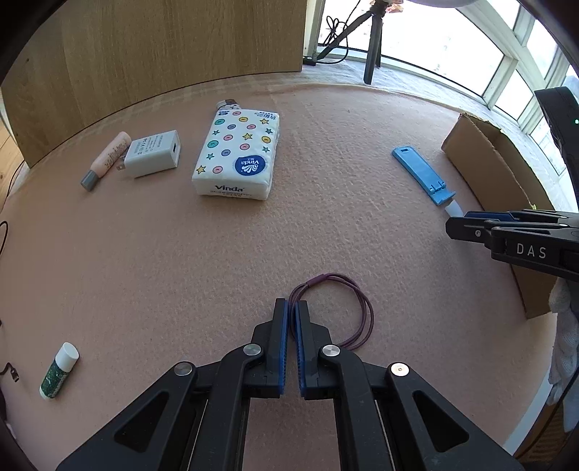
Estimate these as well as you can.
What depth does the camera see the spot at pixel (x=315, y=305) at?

~131 mm

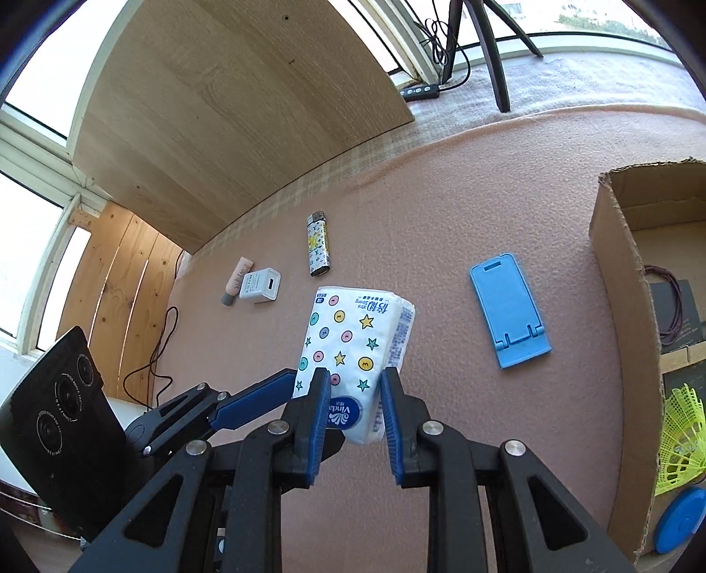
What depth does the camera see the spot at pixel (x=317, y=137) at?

~321 mm

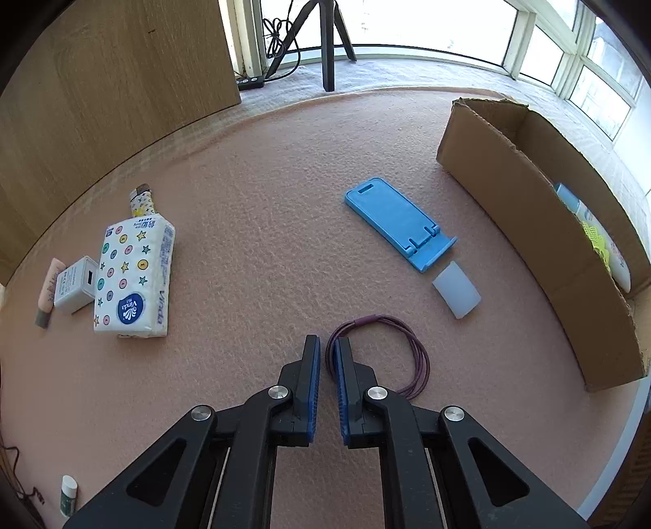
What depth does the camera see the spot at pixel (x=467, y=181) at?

~170 mm

